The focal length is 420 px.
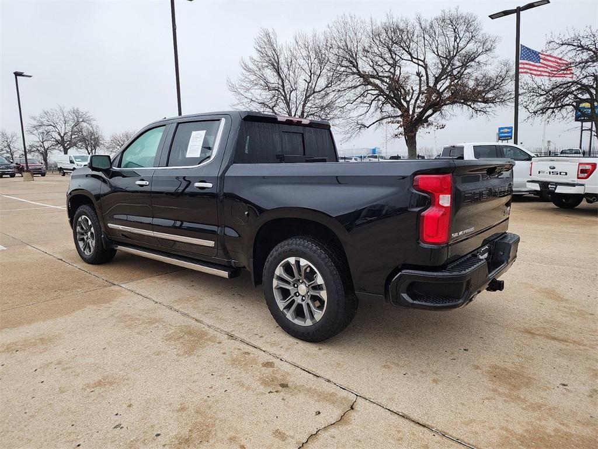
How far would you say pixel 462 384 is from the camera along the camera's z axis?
264 cm

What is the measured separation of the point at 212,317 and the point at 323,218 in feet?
4.94

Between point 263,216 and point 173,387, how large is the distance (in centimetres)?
138

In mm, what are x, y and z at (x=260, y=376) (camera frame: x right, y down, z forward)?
(-255, 995, 2740)

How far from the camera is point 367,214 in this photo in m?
2.75

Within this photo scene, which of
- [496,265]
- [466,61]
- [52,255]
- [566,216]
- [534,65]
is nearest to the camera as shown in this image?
[496,265]

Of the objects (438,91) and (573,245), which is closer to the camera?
(573,245)

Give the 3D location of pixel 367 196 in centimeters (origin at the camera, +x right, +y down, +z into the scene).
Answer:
(45, -19, 276)

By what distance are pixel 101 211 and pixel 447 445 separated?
4.55m

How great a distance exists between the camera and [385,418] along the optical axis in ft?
7.59

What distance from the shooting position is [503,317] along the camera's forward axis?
370 cm

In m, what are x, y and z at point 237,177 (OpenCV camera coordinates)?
(-0.52, -0.39, 3.51)

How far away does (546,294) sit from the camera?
4.25m

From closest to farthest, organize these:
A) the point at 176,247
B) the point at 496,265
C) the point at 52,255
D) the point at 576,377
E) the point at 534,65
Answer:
the point at 576,377, the point at 496,265, the point at 176,247, the point at 52,255, the point at 534,65

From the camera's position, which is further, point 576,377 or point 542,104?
point 542,104

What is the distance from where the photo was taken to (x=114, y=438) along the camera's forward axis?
2.17m

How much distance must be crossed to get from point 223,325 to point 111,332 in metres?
0.90

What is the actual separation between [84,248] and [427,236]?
15.7ft

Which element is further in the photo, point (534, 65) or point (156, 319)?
point (534, 65)

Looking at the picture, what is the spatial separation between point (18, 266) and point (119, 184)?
2091 millimetres

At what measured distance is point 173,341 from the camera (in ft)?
10.6

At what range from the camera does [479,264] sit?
2.77m

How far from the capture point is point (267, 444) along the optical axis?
212cm
